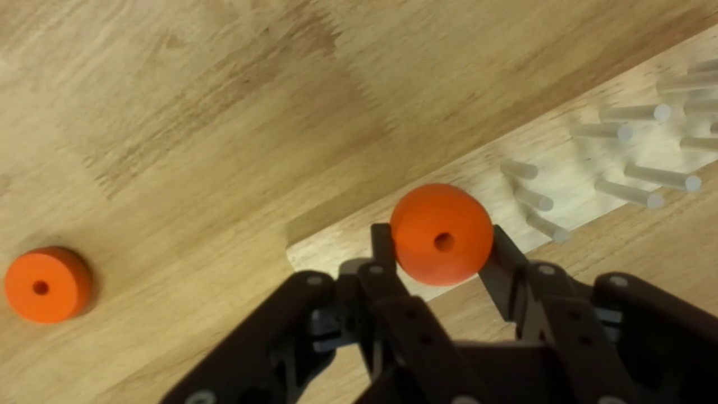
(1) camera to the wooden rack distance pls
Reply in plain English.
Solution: The wooden rack lies at roughly 18.9 cm from the camera.
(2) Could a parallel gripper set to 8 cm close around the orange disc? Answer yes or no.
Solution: yes
